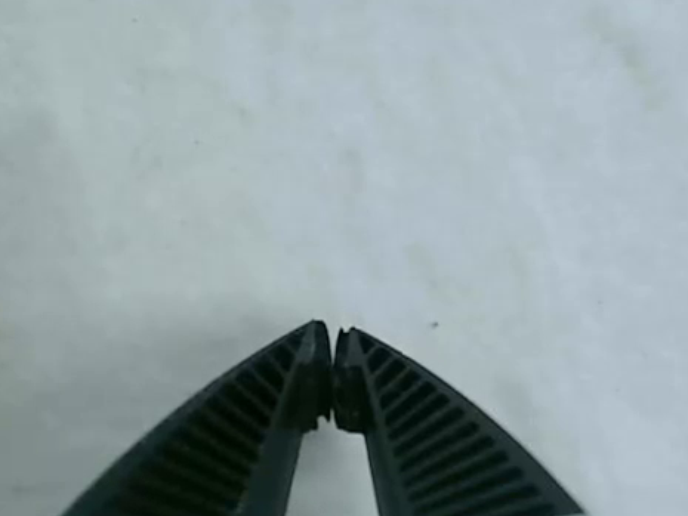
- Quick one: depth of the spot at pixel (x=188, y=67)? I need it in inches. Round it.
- 6in
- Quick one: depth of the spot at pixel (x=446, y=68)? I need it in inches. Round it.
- 6in
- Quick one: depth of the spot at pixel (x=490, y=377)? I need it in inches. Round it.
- 5in
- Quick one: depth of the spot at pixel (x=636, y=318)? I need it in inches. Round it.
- 5in
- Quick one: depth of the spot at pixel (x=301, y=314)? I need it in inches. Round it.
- 5in
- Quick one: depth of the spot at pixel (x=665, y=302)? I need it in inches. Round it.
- 5in
